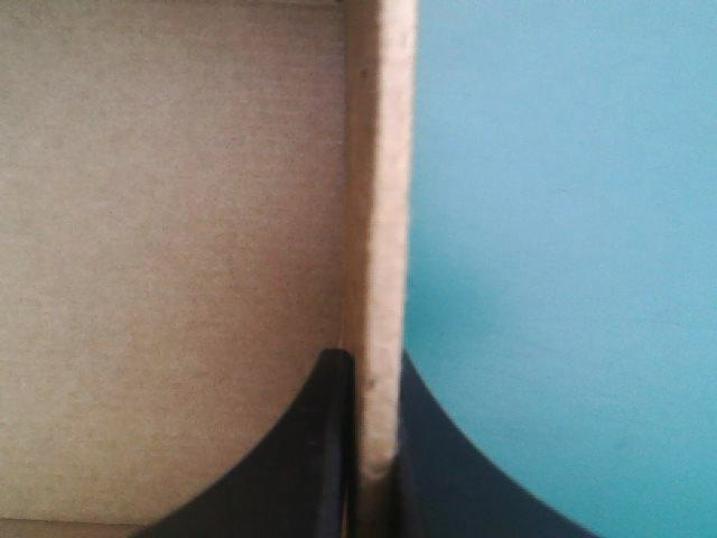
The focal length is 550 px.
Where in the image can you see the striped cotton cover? This photo doesn't show any striped cotton cover.
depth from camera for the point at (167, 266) 17.7 centimetres
